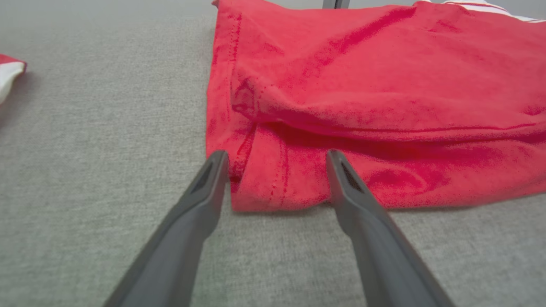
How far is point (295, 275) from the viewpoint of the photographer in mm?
96

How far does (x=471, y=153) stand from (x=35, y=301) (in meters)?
0.187

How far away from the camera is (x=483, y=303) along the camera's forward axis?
9.0 cm

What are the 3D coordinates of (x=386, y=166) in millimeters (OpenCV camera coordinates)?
(52, 6, 116)

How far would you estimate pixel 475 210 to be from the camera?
0.371 ft

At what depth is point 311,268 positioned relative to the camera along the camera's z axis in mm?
98

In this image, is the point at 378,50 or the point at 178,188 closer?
the point at 178,188

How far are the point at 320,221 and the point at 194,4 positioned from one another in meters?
0.570

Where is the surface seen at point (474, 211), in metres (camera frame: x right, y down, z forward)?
(0.093, 0.027, 0.113)

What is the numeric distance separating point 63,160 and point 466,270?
18.8 centimetres

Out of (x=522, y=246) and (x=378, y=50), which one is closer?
(x=522, y=246)

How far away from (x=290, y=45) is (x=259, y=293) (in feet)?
0.574

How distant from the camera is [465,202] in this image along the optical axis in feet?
0.369

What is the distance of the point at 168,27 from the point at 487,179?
0.901 ft

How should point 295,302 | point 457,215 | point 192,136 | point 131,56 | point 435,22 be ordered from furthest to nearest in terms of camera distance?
point 435,22
point 131,56
point 192,136
point 457,215
point 295,302

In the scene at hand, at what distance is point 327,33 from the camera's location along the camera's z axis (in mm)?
211

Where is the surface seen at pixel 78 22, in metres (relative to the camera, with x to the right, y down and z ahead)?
(-0.203, -0.137, 0.261)

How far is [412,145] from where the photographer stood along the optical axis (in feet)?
0.386

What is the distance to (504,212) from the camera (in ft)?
0.366

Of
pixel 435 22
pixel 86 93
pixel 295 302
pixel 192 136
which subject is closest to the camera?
pixel 295 302

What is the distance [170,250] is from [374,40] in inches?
8.85

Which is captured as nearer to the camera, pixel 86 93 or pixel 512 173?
pixel 512 173

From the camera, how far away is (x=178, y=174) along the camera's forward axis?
4.85 inches
